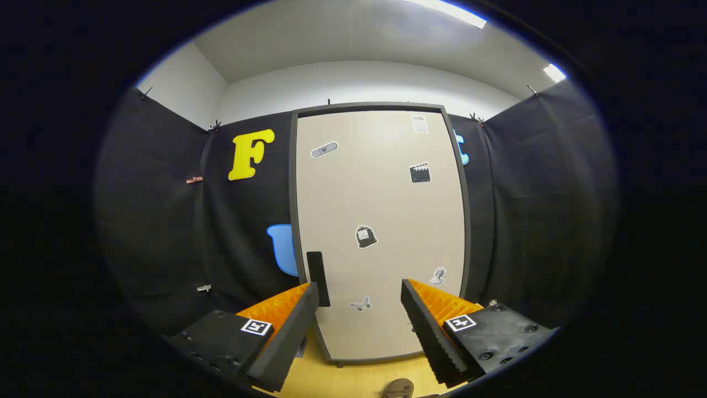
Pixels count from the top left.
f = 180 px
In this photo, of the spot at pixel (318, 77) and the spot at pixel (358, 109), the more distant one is the spot at pixel (318, 77).
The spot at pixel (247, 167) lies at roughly 78.6cm from the camera.
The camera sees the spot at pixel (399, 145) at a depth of 35.7cm.
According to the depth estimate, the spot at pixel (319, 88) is 90.6cm from the camera.
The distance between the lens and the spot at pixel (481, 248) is 87.8cm.
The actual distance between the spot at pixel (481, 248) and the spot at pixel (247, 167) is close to 141.1cm.
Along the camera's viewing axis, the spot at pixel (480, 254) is 87.3cm out.
